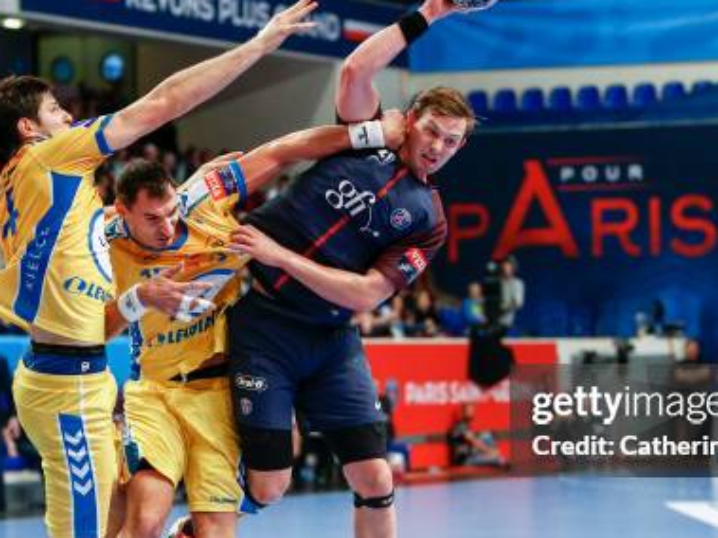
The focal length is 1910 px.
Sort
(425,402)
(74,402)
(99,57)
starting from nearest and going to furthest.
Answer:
(74,402) < (425,402) < (99,57)

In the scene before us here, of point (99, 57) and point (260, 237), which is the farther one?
point (99, 57)

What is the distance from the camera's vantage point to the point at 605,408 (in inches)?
502

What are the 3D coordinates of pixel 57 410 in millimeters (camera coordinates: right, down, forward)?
(-1167, 547, 7411)

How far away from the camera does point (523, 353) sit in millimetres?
26830

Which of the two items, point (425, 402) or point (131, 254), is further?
point (425, 402)

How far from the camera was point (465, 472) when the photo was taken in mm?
24725

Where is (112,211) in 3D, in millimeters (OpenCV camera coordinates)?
(-1056, -248, 8204)

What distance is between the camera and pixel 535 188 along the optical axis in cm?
3336

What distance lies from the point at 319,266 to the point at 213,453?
2.96 feet

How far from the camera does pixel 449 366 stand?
2492cm

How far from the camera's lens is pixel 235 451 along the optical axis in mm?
7956

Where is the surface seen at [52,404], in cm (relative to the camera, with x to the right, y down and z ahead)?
(-119, 53, 742)

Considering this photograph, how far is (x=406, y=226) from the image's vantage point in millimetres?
8008

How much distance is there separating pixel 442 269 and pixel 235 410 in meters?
26.4

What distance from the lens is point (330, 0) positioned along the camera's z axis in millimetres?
31686

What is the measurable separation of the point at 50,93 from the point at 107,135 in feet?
1.72

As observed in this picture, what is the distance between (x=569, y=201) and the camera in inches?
1303

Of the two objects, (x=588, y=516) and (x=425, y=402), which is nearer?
(x=588, y=516)

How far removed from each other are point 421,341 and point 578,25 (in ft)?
35.3

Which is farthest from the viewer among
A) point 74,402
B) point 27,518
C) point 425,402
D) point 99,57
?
point 99,57

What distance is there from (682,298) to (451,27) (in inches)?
249

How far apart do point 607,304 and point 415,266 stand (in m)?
25.3
